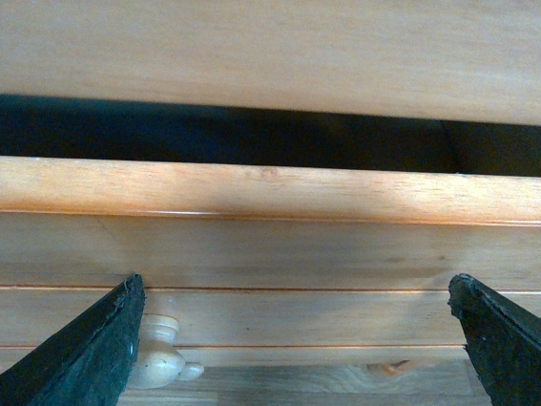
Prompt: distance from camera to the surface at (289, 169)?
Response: 7.3 cm

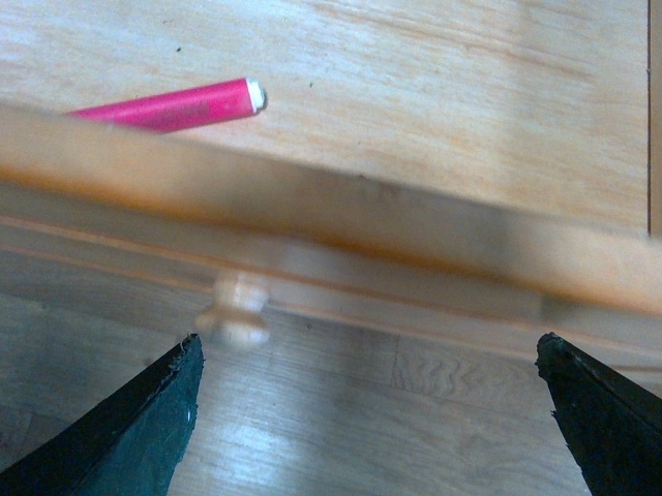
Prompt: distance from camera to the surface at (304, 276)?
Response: 10.0 cm

